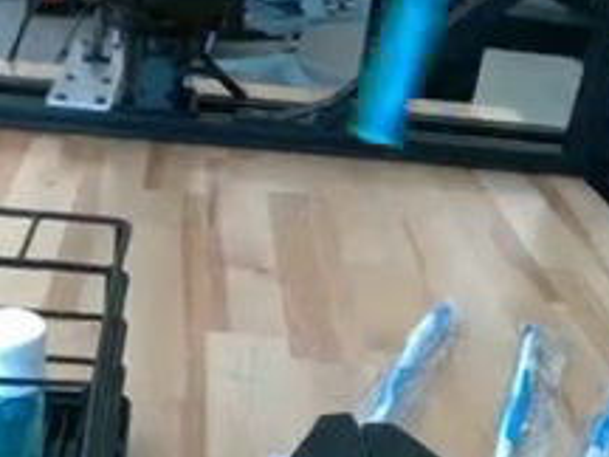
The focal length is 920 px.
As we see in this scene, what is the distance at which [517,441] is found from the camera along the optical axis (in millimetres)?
464

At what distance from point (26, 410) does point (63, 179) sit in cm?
43.1

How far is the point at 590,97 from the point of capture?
822mm

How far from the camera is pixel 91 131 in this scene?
79.0 centimetres

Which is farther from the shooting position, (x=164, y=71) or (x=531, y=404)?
(x=164, y=71)

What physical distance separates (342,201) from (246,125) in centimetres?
12.9

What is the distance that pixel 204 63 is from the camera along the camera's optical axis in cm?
79.1

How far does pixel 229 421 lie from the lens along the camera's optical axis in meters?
0.449

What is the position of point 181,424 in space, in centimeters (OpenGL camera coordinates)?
(-6.0, -9.6, -44.1)

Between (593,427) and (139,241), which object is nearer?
(593,427)

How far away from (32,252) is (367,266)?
0.222 meters

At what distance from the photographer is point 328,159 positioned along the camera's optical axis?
81.4 centimetres

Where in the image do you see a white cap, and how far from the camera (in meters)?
(9, 342), 0.284 meters

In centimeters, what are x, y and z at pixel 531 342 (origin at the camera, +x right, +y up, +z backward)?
(13.6, -6.9, -54.9)

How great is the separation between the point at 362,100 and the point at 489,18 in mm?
405

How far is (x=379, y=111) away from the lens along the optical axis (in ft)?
1.352

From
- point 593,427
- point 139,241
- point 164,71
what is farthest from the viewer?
point 164,71

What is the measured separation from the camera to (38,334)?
291mm
